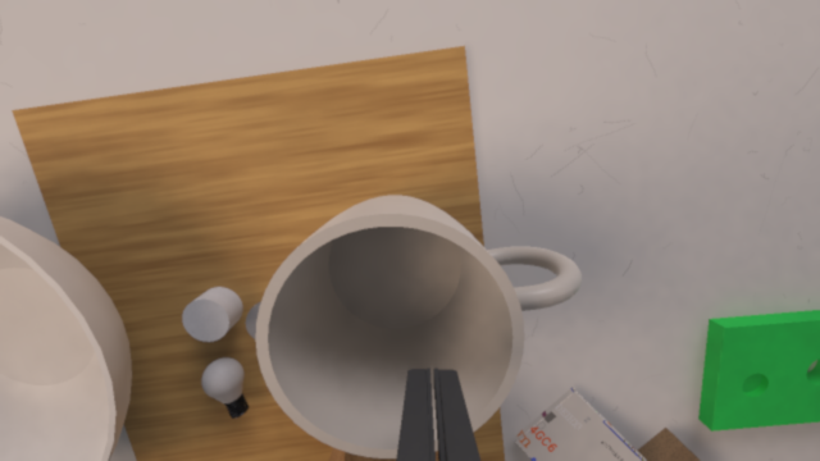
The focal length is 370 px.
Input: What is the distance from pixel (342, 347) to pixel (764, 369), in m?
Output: 0.275
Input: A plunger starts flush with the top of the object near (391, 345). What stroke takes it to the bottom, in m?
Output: 0.091
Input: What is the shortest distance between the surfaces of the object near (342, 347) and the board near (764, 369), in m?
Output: 0.141
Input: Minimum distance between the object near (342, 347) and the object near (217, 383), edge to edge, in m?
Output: 0.072
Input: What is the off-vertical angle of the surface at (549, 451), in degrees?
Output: 78
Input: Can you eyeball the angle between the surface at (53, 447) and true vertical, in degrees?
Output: 43
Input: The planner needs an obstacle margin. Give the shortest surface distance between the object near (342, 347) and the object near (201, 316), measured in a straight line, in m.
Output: 0.055
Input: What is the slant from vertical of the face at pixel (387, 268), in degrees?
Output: 90
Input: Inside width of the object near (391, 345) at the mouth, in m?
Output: 0.090
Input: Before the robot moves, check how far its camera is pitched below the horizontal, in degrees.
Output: 78
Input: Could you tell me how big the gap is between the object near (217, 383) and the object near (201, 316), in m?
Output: 0.017
